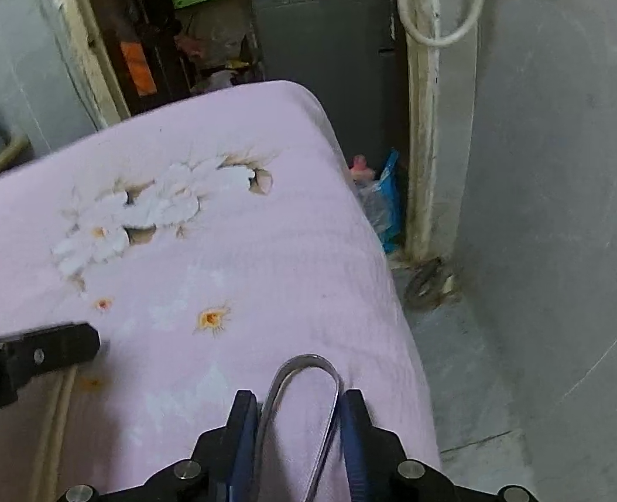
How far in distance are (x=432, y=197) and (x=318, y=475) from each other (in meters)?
0.95

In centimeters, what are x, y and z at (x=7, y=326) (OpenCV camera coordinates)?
(-20.8, 4.2, 18.1)

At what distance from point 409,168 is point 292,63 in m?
0.47

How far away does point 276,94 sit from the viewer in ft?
1.20

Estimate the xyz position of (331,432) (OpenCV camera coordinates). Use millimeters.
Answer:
(8, 62, 114)

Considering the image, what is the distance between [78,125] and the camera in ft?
2.23

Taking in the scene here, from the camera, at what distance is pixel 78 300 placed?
18.4 centimetres

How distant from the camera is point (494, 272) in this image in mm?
827

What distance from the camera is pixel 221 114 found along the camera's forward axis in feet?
1.16

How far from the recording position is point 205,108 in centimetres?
37.2

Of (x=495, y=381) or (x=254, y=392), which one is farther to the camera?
(x=495, y=381)

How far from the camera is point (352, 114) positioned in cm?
116.0

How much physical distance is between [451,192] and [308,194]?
0.83 metres

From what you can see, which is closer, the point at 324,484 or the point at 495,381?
the point at 324,484

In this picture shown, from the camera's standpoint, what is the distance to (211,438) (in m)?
0.09

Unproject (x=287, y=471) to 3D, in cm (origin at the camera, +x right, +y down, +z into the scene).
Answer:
(-0.7, 7.3, 10.4)

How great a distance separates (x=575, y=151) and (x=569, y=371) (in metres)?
0.40

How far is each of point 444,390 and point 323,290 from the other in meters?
0.84

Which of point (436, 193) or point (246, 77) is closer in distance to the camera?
point (436, 193)

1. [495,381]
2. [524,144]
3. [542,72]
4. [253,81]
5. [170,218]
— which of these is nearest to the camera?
[170,218]

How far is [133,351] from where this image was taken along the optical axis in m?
0.15

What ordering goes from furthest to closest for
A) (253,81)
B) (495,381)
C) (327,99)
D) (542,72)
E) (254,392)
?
(253,81) → (327,99) → (495,381) → (542,72) → (254,392)

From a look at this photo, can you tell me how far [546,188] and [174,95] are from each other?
1.40 meters
